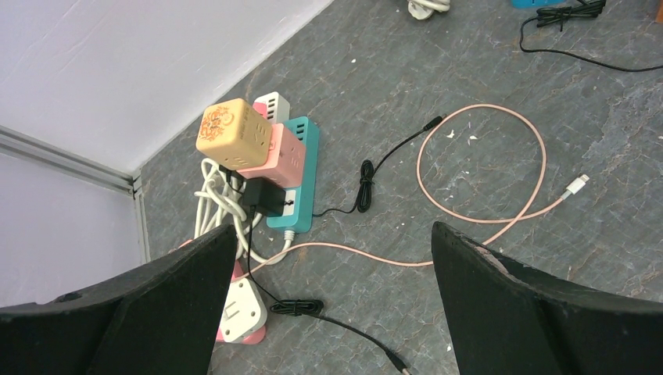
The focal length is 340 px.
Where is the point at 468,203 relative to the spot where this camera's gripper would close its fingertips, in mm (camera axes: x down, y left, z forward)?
(-3, -141, 207)

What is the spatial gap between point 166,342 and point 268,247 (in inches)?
14.84

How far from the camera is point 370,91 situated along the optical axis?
470 millimetres

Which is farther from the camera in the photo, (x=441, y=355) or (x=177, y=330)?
(x=441, y=355)

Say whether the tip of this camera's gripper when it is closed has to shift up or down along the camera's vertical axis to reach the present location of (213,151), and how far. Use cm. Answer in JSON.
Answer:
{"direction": "up", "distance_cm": 5.8}

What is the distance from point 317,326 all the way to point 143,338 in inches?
13.17

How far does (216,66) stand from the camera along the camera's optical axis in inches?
24.25

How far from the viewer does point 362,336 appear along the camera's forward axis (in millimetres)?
360

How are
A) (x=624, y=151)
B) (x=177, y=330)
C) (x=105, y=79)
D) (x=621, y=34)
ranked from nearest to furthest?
1. (x=177, y=330)
2. (x=624, y=151)
3. (x=621, y=34)
4. (x=105, y=79)

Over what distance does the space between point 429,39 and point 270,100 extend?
24.6 centimetres

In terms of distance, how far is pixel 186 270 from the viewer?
9.9 centimetres

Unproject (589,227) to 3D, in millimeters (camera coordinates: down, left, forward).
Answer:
(35, -225, 299)

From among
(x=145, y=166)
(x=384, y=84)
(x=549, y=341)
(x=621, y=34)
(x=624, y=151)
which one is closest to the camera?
(x=549, y=341)

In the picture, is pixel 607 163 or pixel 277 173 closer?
pixel 607 163

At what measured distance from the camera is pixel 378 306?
36.3cm

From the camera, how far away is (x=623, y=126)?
31.4 centimetres

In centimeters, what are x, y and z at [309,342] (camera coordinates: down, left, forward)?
(17.6, 3.1, 38.5)

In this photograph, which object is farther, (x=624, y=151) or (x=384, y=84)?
(x=384, y=84)

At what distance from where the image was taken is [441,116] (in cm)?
40.5

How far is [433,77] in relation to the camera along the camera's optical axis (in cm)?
43.0

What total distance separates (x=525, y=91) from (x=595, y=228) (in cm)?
16.1

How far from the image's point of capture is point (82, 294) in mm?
76

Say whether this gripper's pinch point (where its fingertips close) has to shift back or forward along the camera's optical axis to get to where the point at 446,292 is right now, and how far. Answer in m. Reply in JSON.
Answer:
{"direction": "back", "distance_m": 0.021}

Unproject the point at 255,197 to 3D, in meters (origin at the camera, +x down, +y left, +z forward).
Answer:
(0.010, 0.095, 0.394)

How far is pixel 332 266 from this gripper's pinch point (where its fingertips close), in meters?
0.266

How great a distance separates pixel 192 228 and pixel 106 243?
0.199 metres

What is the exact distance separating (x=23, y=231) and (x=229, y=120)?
0.415m
